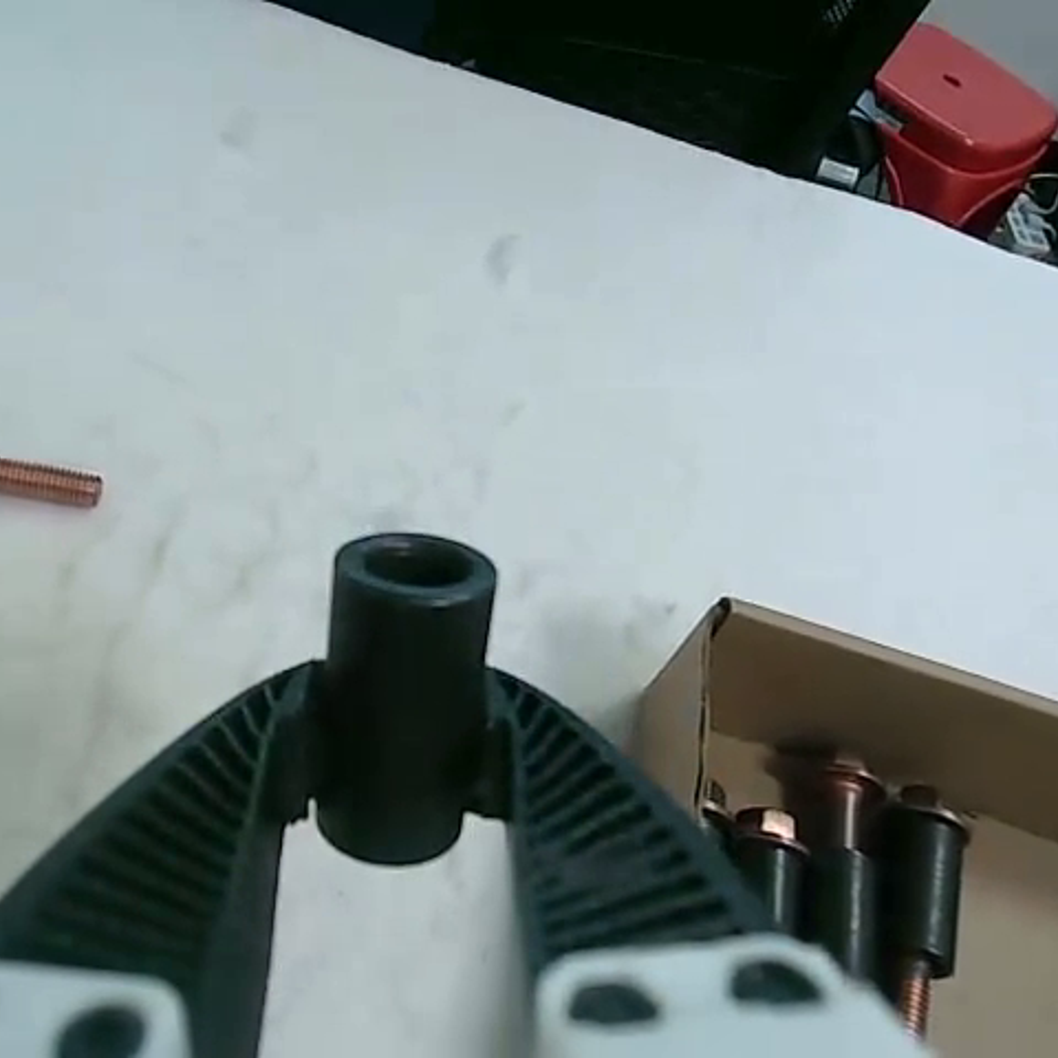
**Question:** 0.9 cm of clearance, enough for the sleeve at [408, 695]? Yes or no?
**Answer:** No

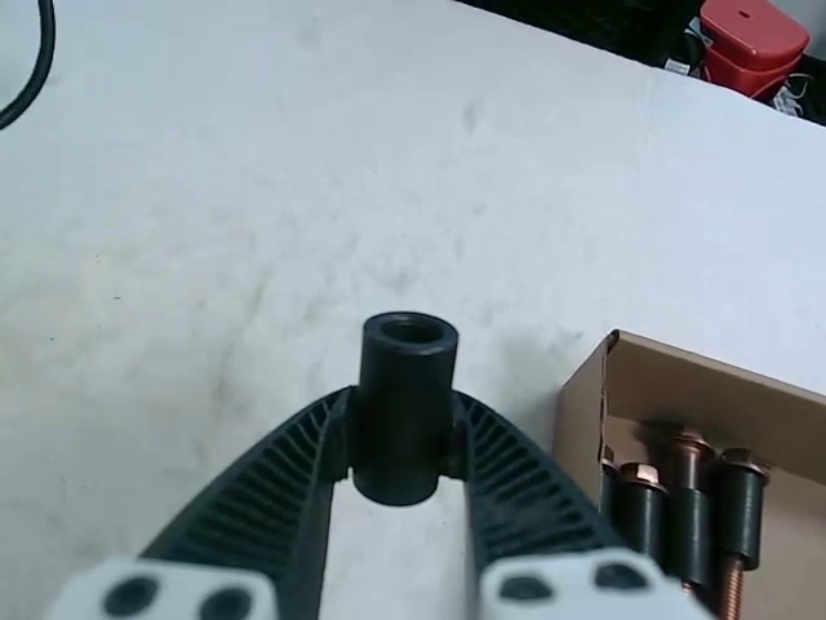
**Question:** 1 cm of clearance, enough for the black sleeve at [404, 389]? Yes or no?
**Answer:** No

